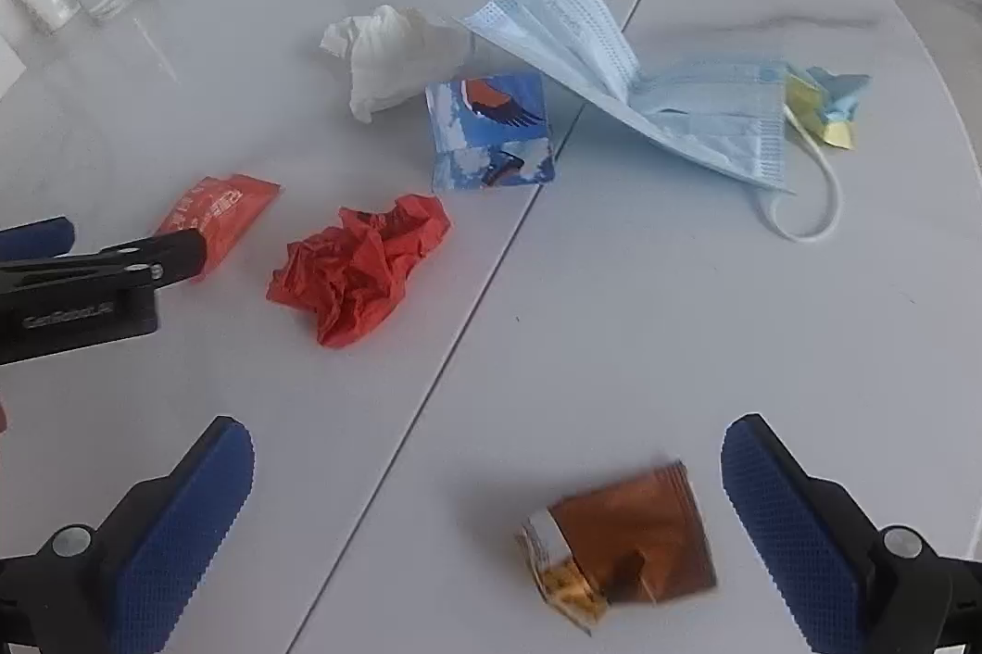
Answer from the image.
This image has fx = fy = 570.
<question>When a scanner sweeps this picture from top to bottom, does it reach the orange packet at x=224, y=213 earlier than the small yellow-and-blue scrap at x=826, y=106?
[a] no
[b] yes</question>
<answer>a</answer>
<question>Reading the photo as a north-up map, which of the red wrapper at x=363, y=269 or the card at x=488, y=130 would you reach first when walking in from its southern edge?
[a] the card
[b] the red wrapper</question>
<answer>b</answer>
<question>Going to the card at x=488, y=130 after the small yellow-and-blue scrap at x=826, y=106, would the gripper head left or right?
[a] right
[b] left</question>
<answer>b</answer>
<question>If I tell someone standing where the camera is to look right of the small yellow-and-blue scrap at x=826, y=106 to find the red wrapper at x=363, y=269, is that correct advice?
[a] yes
[b] no</question>
<answer>b</answer>
<question>Suppose the orange packet at x=224, y=213 got nudged directly toward the card at x=488, y=130. Would it move to the right or left in the image?
[a] left
[b] right</question>
<answer>b</answer>
<question>After spinning the image a half circle, would the orange packet at x=224, y=213 lie right or left of centre?
[a] right
[b] left</question>
<answer>a</answer>
